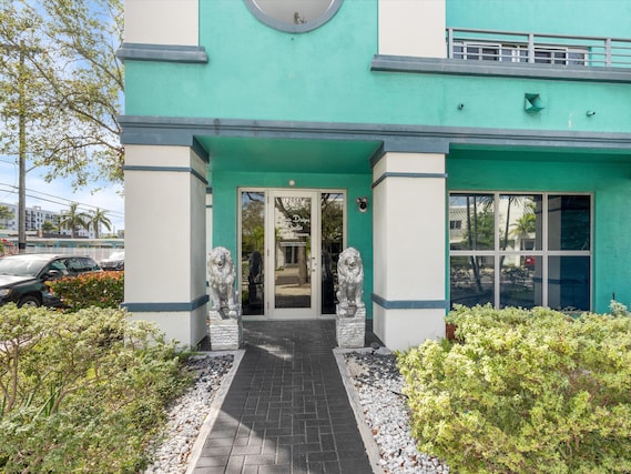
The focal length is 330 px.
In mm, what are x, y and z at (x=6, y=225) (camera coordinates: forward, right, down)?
(51931, -46878, -1698)

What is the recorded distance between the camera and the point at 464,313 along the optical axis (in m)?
2.98

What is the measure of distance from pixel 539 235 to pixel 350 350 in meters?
4.58

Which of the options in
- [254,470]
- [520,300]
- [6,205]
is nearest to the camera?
[254,470]

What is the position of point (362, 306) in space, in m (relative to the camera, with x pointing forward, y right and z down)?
(4.93, 0.71, 1.05)

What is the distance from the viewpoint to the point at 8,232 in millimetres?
36959

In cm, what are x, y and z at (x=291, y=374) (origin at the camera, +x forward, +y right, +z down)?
(412, -30, 171)

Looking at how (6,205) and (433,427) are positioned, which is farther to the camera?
(6,205)

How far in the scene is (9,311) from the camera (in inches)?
110

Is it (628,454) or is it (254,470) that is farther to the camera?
(254,470)

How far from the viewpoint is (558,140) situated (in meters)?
4.89

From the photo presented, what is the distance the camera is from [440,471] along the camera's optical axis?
2439 millimetres

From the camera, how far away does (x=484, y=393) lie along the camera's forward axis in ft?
6.87

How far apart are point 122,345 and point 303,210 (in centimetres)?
408

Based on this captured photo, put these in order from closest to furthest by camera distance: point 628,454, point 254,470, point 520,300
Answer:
1. point 628,454
2. point 254,470
3. point 520,300

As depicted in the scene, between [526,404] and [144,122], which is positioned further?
[144,122]

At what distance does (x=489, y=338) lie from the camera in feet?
6.99

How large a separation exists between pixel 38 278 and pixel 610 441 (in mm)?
10392

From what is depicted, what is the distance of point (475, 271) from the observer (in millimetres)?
6370

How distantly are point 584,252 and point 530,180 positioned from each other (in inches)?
72.5

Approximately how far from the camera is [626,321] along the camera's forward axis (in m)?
2.49

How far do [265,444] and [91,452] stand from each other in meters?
1.25

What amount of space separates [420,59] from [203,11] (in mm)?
3184
